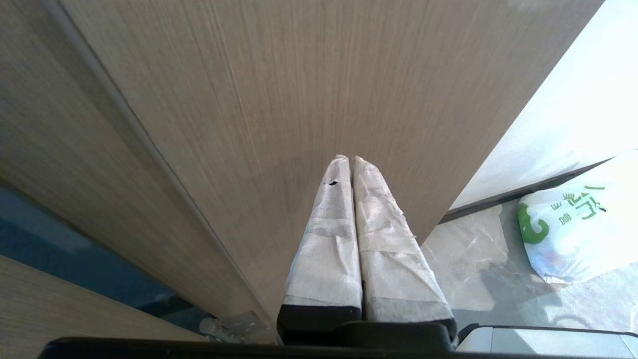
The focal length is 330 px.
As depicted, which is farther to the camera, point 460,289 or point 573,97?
point 460,289

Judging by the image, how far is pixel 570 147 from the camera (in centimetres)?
74.3

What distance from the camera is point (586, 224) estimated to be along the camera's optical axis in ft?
2.175

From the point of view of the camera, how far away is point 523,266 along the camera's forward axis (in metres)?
0.796

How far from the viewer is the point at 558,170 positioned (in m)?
0.853

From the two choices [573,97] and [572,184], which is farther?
[572,184]

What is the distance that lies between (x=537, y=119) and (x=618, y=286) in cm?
52.5

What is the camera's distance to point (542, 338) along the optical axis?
1.554 ft

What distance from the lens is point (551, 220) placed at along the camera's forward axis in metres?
0.732

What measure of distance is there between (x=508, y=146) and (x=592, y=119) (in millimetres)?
196

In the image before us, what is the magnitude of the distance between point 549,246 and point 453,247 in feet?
0.667

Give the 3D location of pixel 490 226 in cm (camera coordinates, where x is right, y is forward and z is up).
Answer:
(45.1, 85.4, -10.4)

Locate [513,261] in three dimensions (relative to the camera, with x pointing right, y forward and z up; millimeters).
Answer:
(481, 804, -185)

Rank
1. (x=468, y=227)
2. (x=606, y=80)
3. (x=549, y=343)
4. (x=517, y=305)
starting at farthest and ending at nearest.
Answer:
(x=468, y=227) > (x=517, y=305) > (x=606, y=80) > (x=549, y=343)

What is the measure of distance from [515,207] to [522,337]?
50.2 centimetres

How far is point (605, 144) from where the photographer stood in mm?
809

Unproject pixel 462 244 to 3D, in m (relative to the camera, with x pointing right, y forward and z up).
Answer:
(0.365, 0.829, -0.147)

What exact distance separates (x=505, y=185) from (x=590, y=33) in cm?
46.2

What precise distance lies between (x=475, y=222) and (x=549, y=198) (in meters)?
0.176

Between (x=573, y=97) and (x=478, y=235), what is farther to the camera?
(x=478, y=235)

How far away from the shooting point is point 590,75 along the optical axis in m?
0.499

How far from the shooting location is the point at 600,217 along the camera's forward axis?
64.5cm

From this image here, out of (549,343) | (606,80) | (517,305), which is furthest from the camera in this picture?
(517,305)
